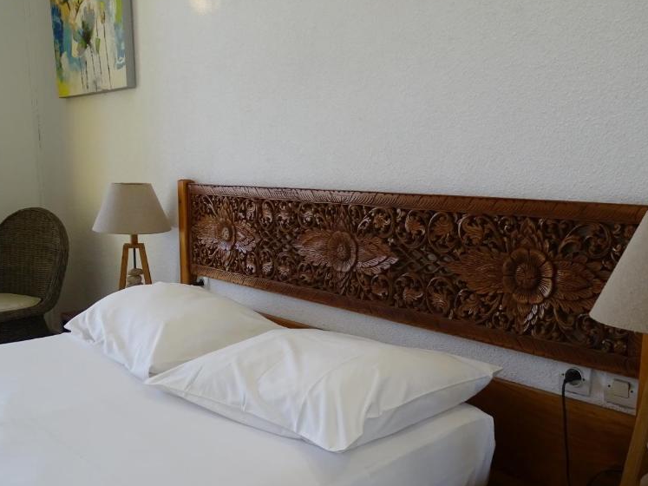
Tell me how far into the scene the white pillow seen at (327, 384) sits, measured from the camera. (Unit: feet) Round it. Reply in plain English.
From the viewpoint of this photo, the white pillow seen at (327, 384) is 5 feet away.
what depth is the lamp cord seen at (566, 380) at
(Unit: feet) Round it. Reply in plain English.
In this image, the depth of the lamp cord seen at (566, 380) is roughly 5 feet.
